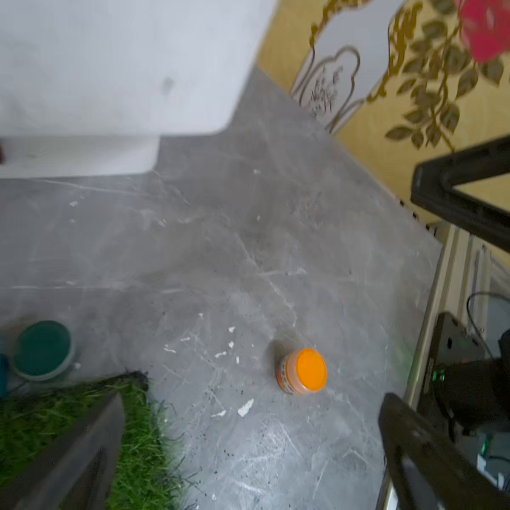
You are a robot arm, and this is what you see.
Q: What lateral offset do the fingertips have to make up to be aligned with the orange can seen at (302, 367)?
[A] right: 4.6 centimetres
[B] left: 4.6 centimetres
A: [A] right: 4.6 centimetres
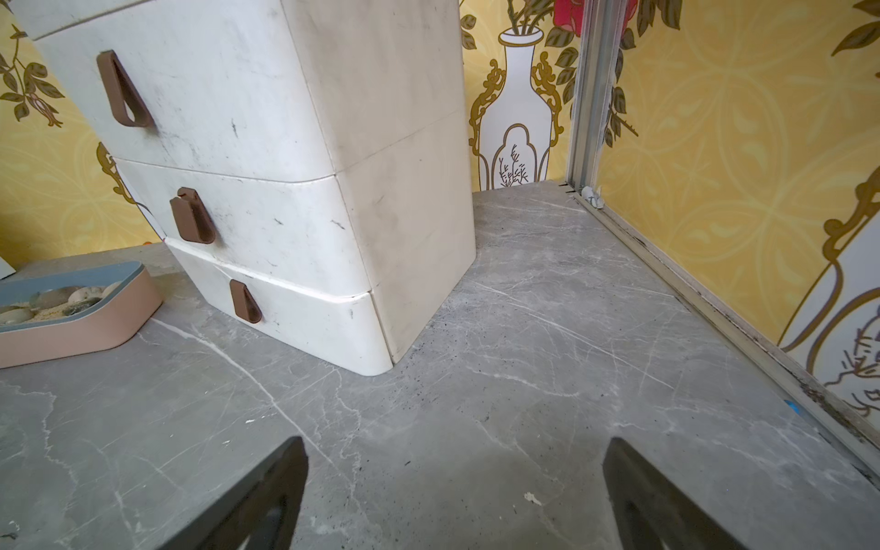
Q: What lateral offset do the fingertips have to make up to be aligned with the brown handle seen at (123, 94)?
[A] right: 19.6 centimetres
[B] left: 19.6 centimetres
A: [B] left: 19.6 centimetres
